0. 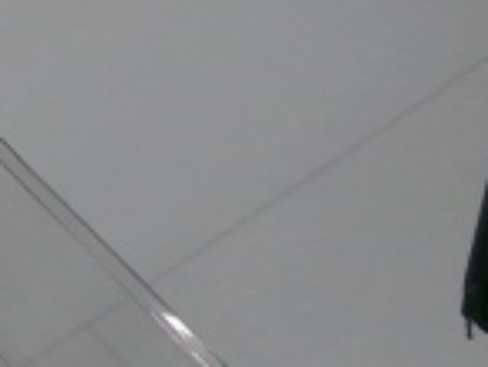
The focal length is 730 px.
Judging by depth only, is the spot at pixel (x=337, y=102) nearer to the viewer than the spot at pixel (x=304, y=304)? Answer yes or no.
No.

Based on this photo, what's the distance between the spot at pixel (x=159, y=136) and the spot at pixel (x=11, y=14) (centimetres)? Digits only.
8.5

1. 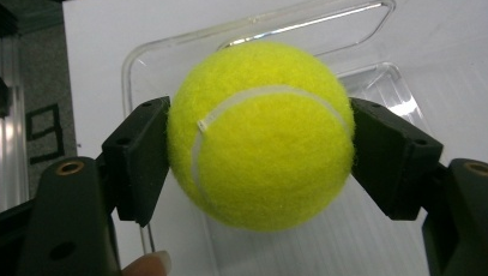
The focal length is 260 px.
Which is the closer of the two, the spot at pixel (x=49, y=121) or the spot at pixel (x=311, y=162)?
spot at pixel (x=311, y=162)

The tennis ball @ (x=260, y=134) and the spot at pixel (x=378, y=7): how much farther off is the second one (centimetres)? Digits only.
11.3

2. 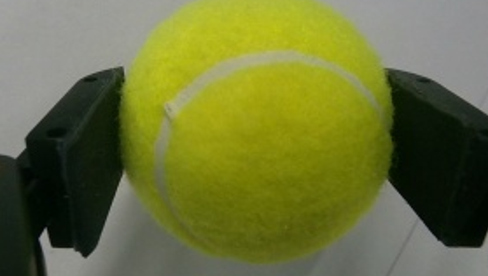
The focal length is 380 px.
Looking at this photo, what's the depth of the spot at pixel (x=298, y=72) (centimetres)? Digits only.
8.0

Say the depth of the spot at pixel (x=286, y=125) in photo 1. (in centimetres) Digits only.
7.9

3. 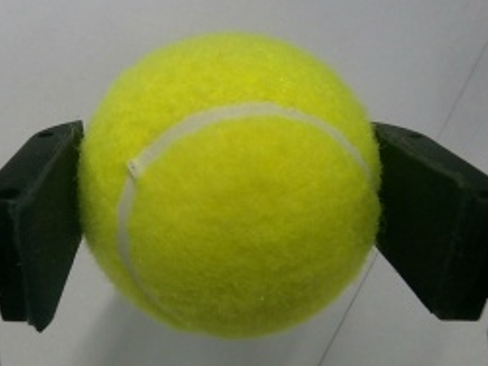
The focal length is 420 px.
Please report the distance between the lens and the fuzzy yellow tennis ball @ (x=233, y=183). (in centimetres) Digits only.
8.0

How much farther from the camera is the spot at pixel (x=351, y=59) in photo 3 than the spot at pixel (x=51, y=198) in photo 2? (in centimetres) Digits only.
14.0

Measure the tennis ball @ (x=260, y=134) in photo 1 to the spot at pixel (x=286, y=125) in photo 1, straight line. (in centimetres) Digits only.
0.8

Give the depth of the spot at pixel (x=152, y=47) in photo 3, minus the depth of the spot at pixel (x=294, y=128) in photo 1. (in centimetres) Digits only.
11.5

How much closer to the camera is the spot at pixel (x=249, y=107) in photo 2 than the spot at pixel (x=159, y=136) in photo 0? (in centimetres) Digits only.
18.0

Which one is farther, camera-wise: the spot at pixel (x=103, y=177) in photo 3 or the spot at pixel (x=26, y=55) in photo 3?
spot at pixel (x=26, y=55) in photo 3

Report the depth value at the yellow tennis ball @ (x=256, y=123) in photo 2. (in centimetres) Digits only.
8.0

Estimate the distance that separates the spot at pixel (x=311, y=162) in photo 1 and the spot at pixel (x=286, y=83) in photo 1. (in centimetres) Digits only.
2.6

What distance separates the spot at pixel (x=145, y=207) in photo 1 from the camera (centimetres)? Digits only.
8.2

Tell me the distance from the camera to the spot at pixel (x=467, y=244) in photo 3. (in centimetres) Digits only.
8.3

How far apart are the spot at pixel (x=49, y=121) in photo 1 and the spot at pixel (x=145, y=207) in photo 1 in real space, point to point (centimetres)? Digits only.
100.7

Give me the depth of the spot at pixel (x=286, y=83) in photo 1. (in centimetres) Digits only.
8.1

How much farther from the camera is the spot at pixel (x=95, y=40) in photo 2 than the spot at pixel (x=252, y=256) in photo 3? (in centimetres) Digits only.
5.9

